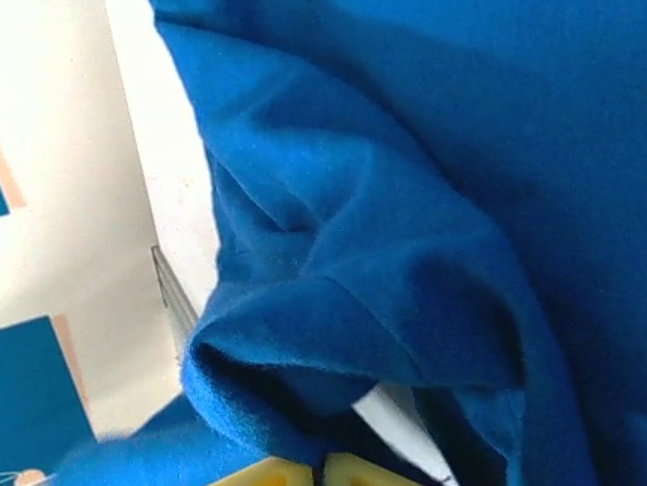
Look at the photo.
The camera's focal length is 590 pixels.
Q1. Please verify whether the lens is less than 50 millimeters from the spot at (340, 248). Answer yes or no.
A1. no

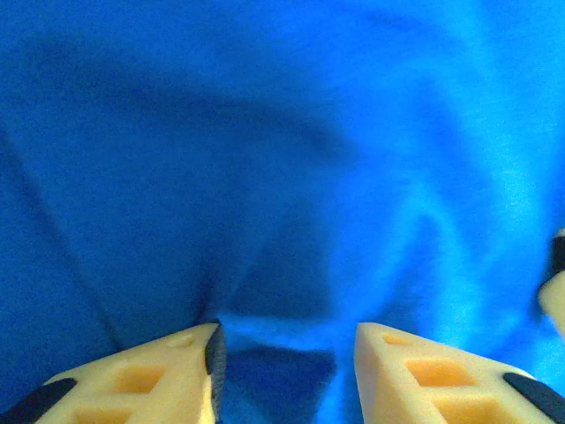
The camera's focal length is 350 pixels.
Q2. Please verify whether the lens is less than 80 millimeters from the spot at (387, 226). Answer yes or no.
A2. no

